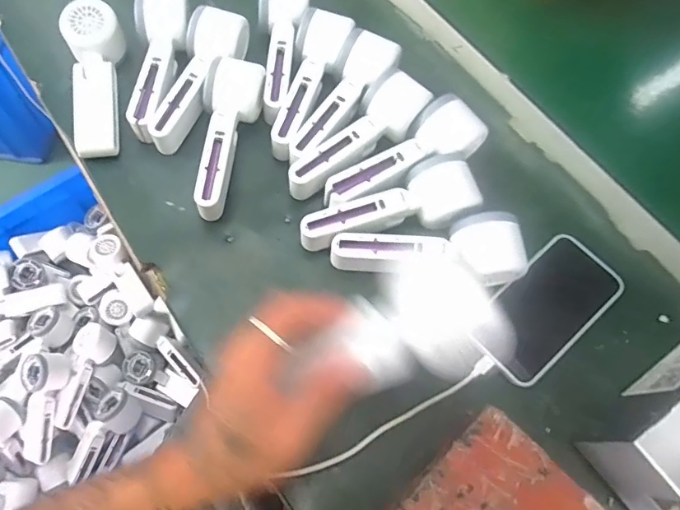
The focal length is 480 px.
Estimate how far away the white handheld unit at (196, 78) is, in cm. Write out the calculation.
Opposite edges: (228, 11), (171, 155)
Actual size parallel to the image plane ≈ 15.9 cm
Size in the image = √((228 - 171)² + (155 - 11)²) = 155 px
Depth = focal length × actual size / size in the image = 480 × 15.9 / 155 = 49.2 cm
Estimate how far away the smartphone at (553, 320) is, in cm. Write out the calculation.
Opposite edges: (504, 372), (609, 267)
Actual size parallel to the image plane ≈ 13.5 cm
Size in the image = √((609 - 504)² + (372 - 267)²) = 148 px
Depth = focal length × actual size / size in the image = 480 × 13.5 / 148 = 43.8 cm
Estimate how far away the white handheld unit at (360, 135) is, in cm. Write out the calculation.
Opposite edges: (294, 198), (421, 85)
Actual size parallel to the image plane ≈ 16.8 cm
Size in the image = √((421 - 294)² + (198 - 85)²) = 170 px
Depth = focal length × actual size / size in the image = 480 × 16.8 / 170 = 47.4 cm
